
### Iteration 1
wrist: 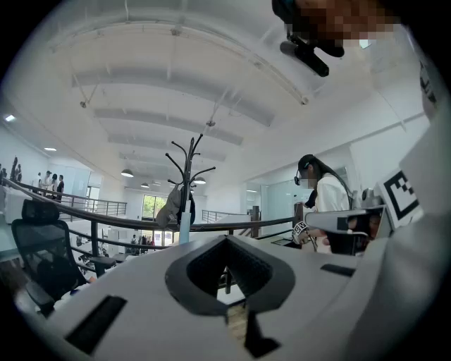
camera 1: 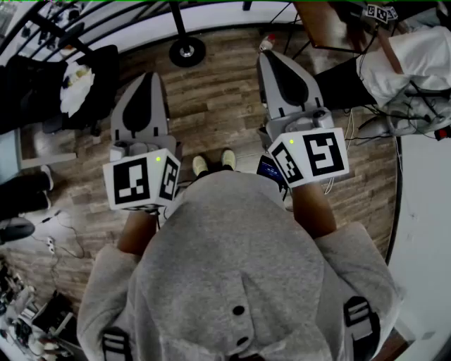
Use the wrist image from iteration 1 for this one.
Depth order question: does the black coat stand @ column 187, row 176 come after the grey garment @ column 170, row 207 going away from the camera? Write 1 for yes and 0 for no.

1


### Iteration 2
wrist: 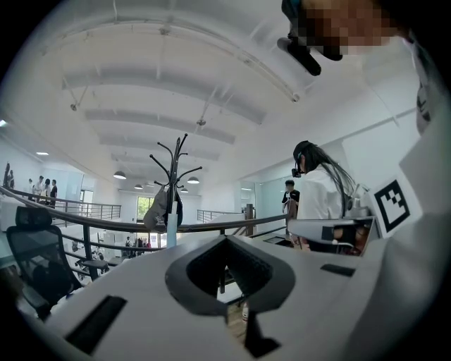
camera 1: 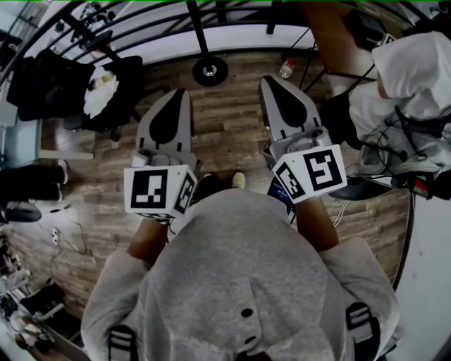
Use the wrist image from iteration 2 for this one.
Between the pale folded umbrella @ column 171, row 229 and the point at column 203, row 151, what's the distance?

Approximately 4.39 m

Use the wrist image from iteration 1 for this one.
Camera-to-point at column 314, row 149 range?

Approximately 1.71 m

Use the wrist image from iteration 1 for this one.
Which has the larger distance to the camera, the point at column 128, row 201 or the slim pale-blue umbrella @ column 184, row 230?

The point at column 128, row 201

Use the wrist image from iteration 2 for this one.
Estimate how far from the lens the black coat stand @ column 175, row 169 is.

Approximately 0.74 m

